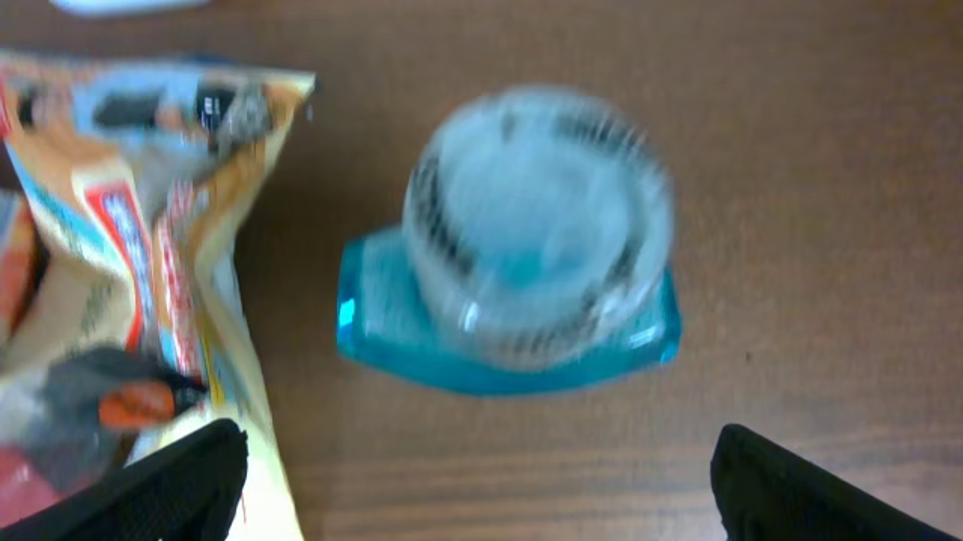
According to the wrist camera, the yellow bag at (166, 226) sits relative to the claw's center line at 18 millimeters up.
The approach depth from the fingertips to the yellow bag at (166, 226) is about 78 millimeters.
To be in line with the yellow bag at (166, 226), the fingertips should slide 102 millimeters left.
